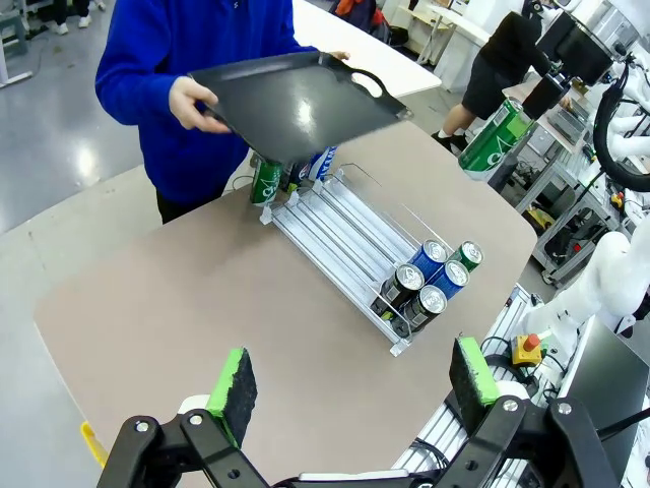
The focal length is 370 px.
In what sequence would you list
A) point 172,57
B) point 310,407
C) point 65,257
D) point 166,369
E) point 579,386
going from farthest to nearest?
1. point 65,257
2. point 579,386
3. point 172,57
4. point 310,407
5. point 166,369

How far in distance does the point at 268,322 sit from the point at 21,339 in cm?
131.6

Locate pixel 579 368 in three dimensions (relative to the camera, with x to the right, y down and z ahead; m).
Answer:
(0.755, 0.354, 0.867)

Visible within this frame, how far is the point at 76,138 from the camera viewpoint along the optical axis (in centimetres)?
183.7

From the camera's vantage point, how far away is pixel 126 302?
0.552 metres

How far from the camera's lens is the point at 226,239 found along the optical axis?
0.686 m

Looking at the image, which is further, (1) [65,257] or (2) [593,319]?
(1) [65,257]

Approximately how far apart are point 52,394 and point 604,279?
1.850m

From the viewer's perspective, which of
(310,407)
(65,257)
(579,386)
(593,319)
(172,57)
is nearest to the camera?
(310,407)

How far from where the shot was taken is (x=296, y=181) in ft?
2.610

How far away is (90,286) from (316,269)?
421 mm

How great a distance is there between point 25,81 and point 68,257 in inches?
75.25

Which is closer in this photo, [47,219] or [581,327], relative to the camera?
[581,327]

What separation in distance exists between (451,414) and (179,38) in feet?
3.261

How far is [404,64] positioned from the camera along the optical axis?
1.531 m

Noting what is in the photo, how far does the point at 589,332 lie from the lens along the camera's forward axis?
958 mm

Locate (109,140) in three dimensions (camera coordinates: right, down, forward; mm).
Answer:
(-1306, -655, 1904)

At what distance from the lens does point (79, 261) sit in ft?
4.702

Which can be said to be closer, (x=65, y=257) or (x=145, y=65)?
(x=145, y=65)

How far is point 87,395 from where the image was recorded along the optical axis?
447mm

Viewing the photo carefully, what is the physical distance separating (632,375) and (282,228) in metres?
1.248

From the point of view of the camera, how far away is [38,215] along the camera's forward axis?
4.850 feet

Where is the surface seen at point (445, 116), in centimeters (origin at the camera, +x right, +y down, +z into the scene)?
(118.9, -130.4, 333.8)
